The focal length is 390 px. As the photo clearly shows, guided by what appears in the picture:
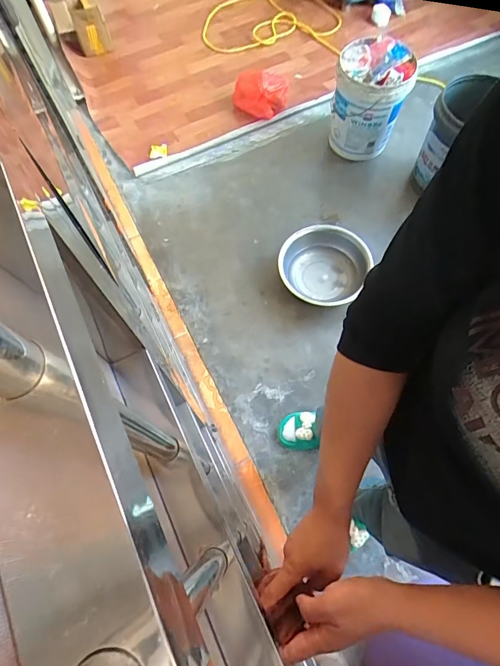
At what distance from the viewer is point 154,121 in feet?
6.154

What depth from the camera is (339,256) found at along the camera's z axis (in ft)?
5.038

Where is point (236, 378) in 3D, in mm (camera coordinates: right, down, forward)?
(-47, 161, 1386)

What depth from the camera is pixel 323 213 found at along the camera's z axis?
1.746 m

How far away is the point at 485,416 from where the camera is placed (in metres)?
0.243

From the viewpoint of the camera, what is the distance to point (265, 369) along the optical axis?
1.402 metres

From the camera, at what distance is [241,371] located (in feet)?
4.602

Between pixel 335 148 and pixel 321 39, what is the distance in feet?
2.471

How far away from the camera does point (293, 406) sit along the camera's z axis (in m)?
1.355

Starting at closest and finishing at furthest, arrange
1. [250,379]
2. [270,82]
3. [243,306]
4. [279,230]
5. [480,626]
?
[480,626], [250,379], [243,306], [279,230], [270,82]

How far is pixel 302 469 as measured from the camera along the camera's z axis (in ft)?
4.174

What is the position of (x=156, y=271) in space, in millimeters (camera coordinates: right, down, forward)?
(-372, -247, 1568)

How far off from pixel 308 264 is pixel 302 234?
11.7 centimetres

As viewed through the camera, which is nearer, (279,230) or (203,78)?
(279,230)

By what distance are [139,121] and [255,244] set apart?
2.921ft

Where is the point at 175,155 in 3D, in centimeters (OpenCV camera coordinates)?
(-34.3, -81.3, 179.8)

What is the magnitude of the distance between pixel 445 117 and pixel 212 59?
44.52 inches

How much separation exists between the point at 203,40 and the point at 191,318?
55.80 inches

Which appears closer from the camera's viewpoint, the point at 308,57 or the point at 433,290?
the point at 433,290

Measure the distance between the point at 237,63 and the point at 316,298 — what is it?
3.978 feet

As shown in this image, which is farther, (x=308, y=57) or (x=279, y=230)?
(x=308, y=57)

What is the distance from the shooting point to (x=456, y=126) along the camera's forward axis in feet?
4.808

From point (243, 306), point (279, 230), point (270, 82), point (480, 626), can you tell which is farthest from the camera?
point (270, 82)
